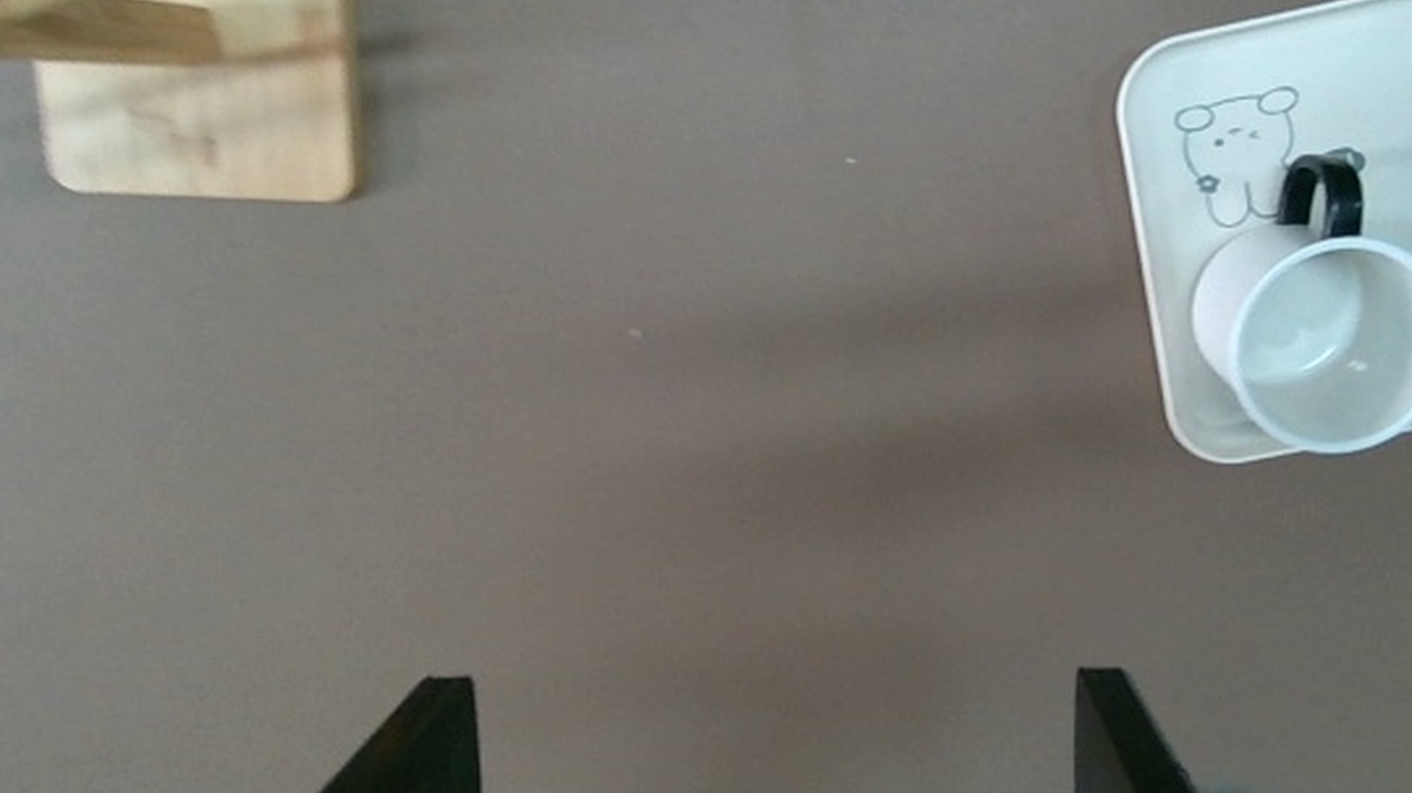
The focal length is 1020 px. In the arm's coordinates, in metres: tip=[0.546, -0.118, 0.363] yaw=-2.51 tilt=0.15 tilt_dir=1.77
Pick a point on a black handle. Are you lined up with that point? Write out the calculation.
Black handle: pixel (1337, 176)
Going straight down, the gripper lands at: (871, 273)
Gap right in the image: about 0.220 m
Gap up in the image: about 0.048 m
Image right, in the arm's axes = (cos(yaw), sin(yaw)) = (cos(-2.51), sin(-2.51)) = (-0.807, -0.590)
Image up, in the arm's axes = (-sin(yaw), cos(yaw)) = (0.590, -0.807)
Move = gap right * image right + gap up * image up = 0.220 * (-0.807, -0.590) + 0.048 * (0.590, -0.807) = (-0.149, -0.169) m
New position = tip + move = (0.546, -0.118) + (-0.149, -0.169) = (0.397, -0.287) m
Distance to move = sqrt((-0.149)^2 + (-0.169)^2) = 0.225 m
Lined up (within 0.02 m)? 0.225 >= 0.02, so no
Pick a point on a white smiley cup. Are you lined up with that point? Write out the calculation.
White smiley cup: pixel (1324, 328)
Going straight down, the gripper lands at: (871, 273)
Gap right in the image: about 0.229 m
Gap up in the image: about -0.031 m
Image right, in the arm's axes = (cos(yaw), sin(yaw)) = (cos(-2.51), sin(-2.51)) = (-0.807, -0.590)
Image up, in the arm's axes = (-sin(yaw), cos(yaw)) = (0.590, -0.807)
Move = gap right * image right + gap up * image up = 0.229 * (-0.807, -0.590) + (-0.031) * (0.590, -0.807) = (-0.203, -0.110) m
New position = tip + move = (0.546, -0.118) + (-0.203, -0.110) = (0.343, -0.228) m
Distance to move = sqrt((-0.203)^2 + (-0.110)^2) = 0.231 m
Lined up (within 0.02 m)? 0.231 >= 0.02, so no
